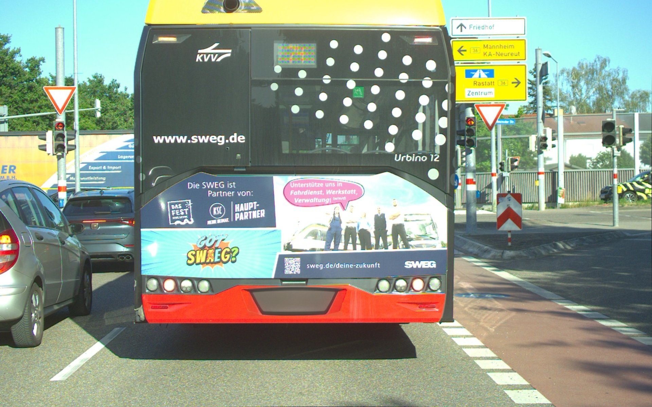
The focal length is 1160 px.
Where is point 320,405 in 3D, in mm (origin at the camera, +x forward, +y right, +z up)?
(7975, -24, -1405)

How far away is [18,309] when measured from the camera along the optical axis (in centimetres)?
1036

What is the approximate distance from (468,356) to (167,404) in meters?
2.73

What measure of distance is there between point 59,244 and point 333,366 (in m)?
3.44

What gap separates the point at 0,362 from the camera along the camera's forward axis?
10.1 meters

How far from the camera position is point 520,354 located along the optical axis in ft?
33.8

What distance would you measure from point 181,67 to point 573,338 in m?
4.87

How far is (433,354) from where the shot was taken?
1031 centimetres

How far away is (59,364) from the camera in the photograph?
9867mm

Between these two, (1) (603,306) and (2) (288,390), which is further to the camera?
(1) (603,306)

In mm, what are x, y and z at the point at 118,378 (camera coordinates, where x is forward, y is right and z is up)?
(9042, -1600, -1382)

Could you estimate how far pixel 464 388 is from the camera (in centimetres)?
880

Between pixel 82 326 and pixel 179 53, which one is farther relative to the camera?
pixel 82 326

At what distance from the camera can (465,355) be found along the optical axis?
1029cm

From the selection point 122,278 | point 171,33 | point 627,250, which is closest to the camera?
point 171,33

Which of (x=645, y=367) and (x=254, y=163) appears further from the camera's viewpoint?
(x=645, y=367)

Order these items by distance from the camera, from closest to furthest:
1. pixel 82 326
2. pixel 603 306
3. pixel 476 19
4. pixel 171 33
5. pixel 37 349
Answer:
pixel 171 33 → pixel 37 349 → pixel 82 326 → pixel 603 306 → pixel 476 19

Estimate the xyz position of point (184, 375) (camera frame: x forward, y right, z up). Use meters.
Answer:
(9.23, -1.10, -1.39)

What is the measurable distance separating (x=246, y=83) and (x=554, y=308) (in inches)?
254

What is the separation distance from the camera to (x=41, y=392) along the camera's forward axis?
8587 mm

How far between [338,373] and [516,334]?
3051mm

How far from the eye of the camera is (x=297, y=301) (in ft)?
30.3

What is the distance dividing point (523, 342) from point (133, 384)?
13.5ft
